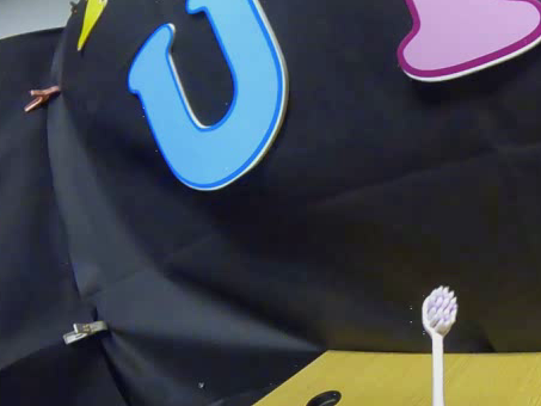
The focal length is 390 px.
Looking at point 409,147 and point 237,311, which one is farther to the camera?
point 237,311

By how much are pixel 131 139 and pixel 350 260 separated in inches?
15.67

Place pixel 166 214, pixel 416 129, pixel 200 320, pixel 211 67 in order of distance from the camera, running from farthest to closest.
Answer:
pixel 200 320 > pixel 166 214 > pixel 211 67 > pixel 416 129

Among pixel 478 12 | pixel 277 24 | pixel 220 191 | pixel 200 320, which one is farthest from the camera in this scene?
pixel 200 320

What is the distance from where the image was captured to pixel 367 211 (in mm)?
372

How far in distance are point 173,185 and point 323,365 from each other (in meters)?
0.364

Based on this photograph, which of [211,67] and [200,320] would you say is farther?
[200,320]

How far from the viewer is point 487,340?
13.22 inches

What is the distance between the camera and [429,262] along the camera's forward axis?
1.134 ft

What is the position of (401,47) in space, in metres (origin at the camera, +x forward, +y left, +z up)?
(0.276, -0.089, 0.146)

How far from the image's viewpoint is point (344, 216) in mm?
394

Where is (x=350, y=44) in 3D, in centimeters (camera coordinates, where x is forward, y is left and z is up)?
(31.0, -5.4, 15.9)

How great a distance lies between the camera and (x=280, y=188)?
0.438m

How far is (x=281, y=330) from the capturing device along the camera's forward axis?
0.575 meters

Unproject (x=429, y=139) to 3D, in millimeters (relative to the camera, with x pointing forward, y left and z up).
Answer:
(294, -125, 63)

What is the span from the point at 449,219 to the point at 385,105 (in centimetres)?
12.8

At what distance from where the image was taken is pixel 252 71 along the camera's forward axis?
390 millimetres

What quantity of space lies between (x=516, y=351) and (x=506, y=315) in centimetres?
6.3

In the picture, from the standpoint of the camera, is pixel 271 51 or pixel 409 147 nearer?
pixel 409 147

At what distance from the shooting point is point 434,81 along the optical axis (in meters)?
0.270

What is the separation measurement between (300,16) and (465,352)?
1.480 ft

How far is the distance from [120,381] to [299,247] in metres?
0.648

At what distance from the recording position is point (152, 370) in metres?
0.749
